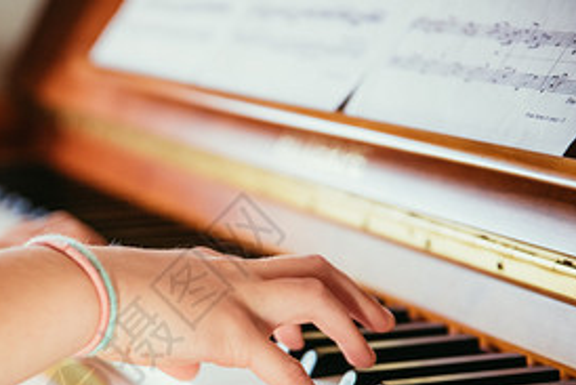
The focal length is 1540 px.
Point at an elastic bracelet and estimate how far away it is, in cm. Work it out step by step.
Location: (97, 282)
Opposite edges: (66, 236), (110, 341)
Size in pixels = sqrt((110 - 66)^2 + (341 - 236)^2) = 114 px
True size ≈ 4.7 cm
Distance = focal length * true size / size in pixels = 1540 * 4.7 / 114 = 63.5 cm
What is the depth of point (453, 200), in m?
0.76
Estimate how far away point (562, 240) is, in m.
0.69
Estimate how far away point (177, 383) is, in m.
0.70
